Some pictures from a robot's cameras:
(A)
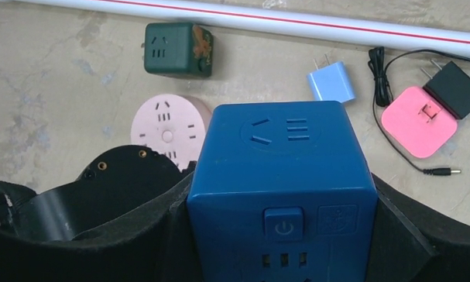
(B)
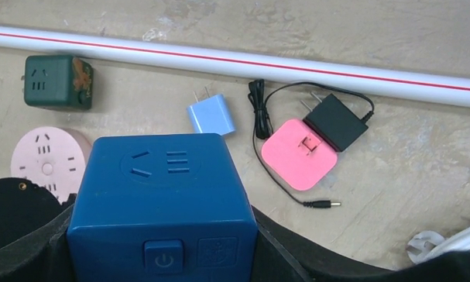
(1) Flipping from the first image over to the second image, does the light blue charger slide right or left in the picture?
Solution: left
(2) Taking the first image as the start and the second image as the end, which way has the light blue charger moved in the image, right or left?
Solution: left
